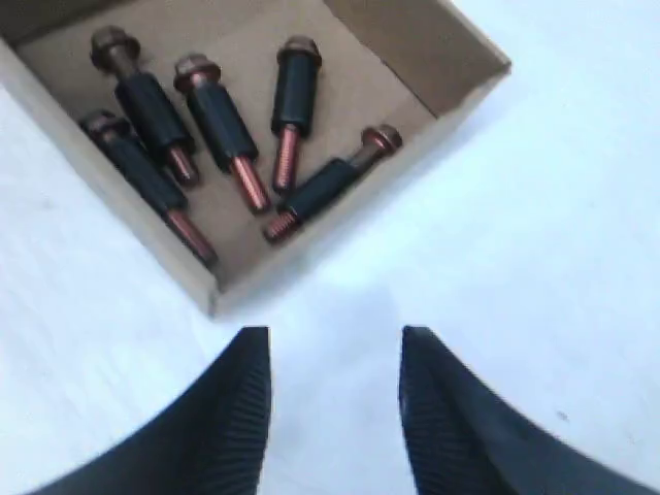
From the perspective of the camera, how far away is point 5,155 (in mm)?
193

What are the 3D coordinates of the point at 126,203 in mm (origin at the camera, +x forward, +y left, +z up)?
(155, 62, 7)

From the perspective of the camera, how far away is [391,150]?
218mm

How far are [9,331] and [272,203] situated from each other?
0.102m

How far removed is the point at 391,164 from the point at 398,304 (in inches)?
2.50

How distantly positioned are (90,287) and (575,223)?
21.1 centimetres

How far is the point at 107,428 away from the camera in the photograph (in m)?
0.170

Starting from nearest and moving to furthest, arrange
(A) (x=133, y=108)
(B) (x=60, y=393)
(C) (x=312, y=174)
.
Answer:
1. (B) (x=60, y=393)
2. (A) (x=133, y=108)
3. (C) (x=312, y=174)

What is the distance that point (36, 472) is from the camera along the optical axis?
0.531 ft

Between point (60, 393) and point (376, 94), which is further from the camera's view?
point (376, 94)

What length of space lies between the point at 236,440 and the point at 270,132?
0.155 metres

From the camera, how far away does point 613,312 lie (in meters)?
0.229

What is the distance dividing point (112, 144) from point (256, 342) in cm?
11.4

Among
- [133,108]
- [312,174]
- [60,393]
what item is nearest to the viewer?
[60,393]

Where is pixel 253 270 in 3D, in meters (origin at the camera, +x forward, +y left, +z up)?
(0.152, 0.023, -0.014)

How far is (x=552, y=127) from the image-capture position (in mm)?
258

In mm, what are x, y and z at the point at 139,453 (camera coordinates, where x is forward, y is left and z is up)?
(69, 26, -30)

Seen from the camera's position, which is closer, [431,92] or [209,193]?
[209,193]

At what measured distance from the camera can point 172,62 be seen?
21.9 cm

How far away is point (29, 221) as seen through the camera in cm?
18.7

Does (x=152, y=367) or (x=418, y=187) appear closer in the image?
(x=152, y=367)

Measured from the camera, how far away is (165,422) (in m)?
0.077

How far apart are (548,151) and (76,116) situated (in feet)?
0.698
